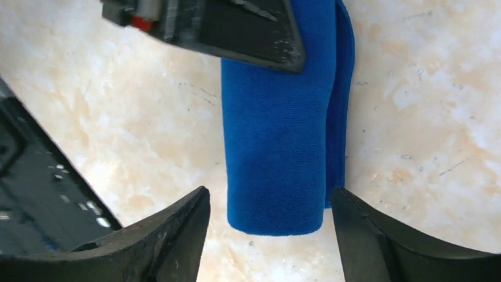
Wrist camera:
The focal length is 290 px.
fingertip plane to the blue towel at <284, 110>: 41 mm.
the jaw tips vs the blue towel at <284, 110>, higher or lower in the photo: Lower.
